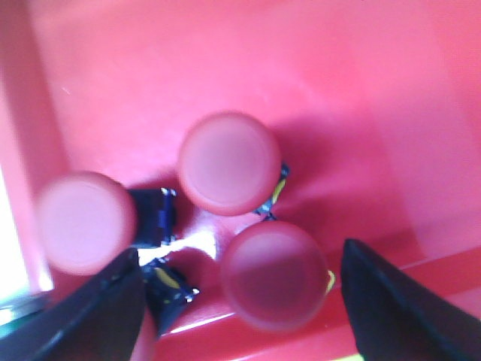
- remaining end effector advance to the red tray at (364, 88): 5 inches
- the red tray sideways correction: 3 inches to the right
- Up or down in image to aim the gripper at the red tray: Up
